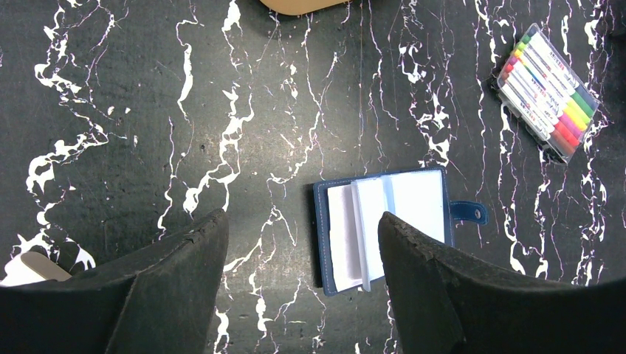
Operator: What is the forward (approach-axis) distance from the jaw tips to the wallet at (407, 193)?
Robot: 4.2 inches
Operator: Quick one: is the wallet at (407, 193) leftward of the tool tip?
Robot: no
